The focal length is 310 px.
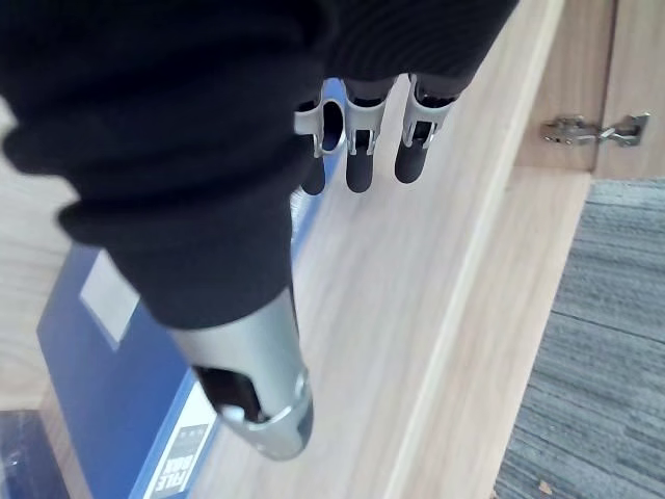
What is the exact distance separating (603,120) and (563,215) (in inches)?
5.81

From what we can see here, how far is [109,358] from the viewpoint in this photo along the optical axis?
0.690 feet

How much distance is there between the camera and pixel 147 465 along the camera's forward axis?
0.16 m

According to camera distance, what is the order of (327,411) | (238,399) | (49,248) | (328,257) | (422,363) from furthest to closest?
(49,248), (328,257), (327,411), (422,363), (238,399)

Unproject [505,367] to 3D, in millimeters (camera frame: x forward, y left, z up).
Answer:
(443, -258, -151)

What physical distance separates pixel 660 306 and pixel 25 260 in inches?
28.73

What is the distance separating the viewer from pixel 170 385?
0.17 m

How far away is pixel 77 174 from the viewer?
44mm

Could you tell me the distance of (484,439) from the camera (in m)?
0.43

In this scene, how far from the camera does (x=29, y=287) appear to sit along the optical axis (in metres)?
0.30

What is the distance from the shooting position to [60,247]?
308mm

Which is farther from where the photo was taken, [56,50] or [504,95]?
[504,95]

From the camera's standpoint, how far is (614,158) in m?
0.40

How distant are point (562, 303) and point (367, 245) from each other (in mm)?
469

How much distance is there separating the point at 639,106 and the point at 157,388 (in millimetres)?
497

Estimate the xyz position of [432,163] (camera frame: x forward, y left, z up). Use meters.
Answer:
(0.144, -0.050, 0.044)

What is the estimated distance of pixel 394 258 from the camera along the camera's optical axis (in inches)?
5.60

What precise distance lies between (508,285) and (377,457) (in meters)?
0.44

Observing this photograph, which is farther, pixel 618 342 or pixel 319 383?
pixel 618 342

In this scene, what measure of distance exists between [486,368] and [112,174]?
518 millimetres

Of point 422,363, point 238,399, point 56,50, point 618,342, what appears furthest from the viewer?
point 618,342

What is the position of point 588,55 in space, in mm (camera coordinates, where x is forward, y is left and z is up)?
(282, -242, 187)
